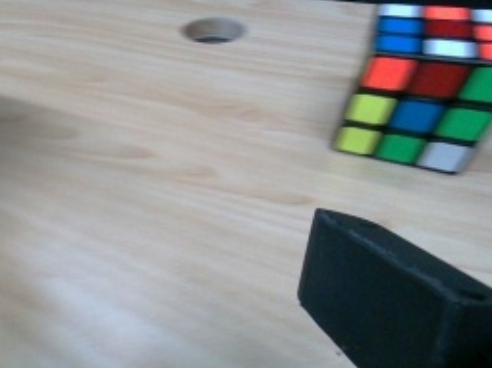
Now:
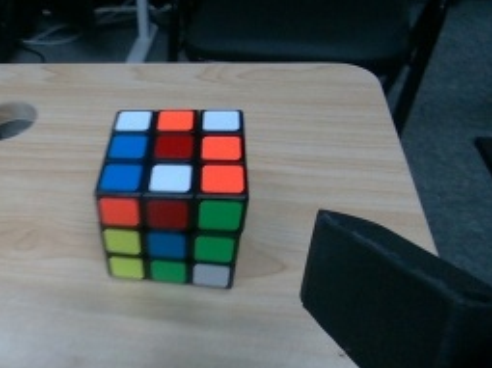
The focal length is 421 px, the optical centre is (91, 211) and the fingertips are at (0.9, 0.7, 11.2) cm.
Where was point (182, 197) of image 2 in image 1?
[463, 61]
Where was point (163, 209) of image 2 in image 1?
[438, 73]
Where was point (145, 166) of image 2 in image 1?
[420, 39]
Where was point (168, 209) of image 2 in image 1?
[443, 74]
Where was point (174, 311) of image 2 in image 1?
[394, 181]
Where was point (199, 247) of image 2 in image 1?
[448, 121]
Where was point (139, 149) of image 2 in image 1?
[412, 28]
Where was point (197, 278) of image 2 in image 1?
[425, 158]
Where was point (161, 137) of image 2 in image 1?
[432, 22]
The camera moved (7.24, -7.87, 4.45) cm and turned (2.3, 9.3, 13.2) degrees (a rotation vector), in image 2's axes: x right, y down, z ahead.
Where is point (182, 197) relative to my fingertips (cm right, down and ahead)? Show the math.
In image 1: (463, 61)
Lens distortion: small
Corrected for the turn = (463, 61) rotated by (-2.3, -9.3, -13.2) degrees = (317, 31)
Parallax in y = 31 - 197 = -166 px
Pixels from centre = 31 - 211 = -180 px
Depth = (focal length * move down - pixels from centre * move ahead) / parallax = (421 * (-7.87) - (-180) * 4.45) / (-166) = (-3313.27 - (-801)) / (-166) = -2512.27 / (-166) = 15.1 cm
Right of the camera = (x - centre x) * depth / focal length = (182 - 91) * 15.1 / 421 = 3.3 cm
Down from the camera = (y - centre y) * depth / focal length = (197 - 211) * 15.1 / 421 = -0.5 cm
Offset = (right, down, depth) - fingertips = (3.3, -0.5, 15.1) - (0.9, 0.7, 11.2) = (2.4, -1.2, 3.9) cm
If I closed now, would that point be between the fingertips? no
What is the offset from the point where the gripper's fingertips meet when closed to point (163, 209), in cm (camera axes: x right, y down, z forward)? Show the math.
In image 1: (438, 73)
Lens distortion: small
Corrected for the turn = (438, 73) rotated by (-2.3, -9.3, -13.2) degrees = (300, 45)
Parallax in y = 45 - 209 = -164 px
Pixels from centre = 45 - 211 = -166 px
Depth = (focal length * move down - pixels from centre * move ahead) / parallax = (421 * (-7.87) - (-166) * 4.45) / (-164) = (-3313.27 - (-738.7)) / (-164) = -2574.57 / (-164) = 15.7 cm
Right of the camera = (x - centre x) * depth / focal length = (163 - 91) * 15.7 / 421 = 2.7 cm
Down from the camera = (y - centre y) * depth / focal length = (209 - 211) * 15.7 / 421 = -0.1 cm
Offset = (right, down, depth) - fingertips = (2.7, -0.1, 15.7) - (0.9, 0.7, 11.2) = (1.8, -0.8, 4.5) cm
If I closed now, would that point be between the fingertips? no
